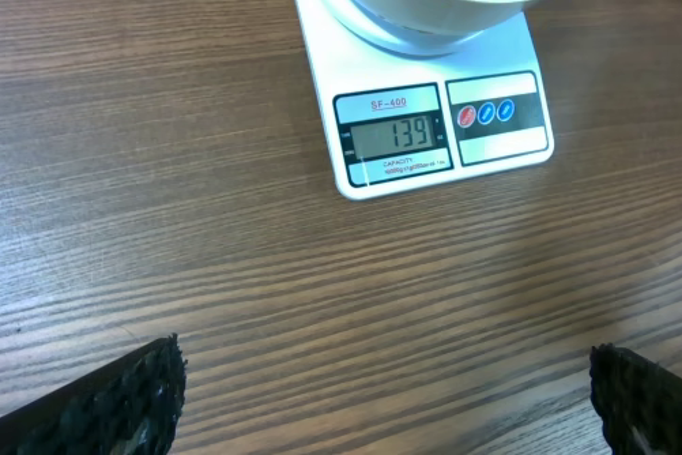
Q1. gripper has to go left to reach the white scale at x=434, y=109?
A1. No.

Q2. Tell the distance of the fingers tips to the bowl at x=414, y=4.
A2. 0.173 m.

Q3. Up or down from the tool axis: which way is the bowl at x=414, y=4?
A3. Up.

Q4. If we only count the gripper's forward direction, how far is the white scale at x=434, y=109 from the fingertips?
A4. 0.204 m.

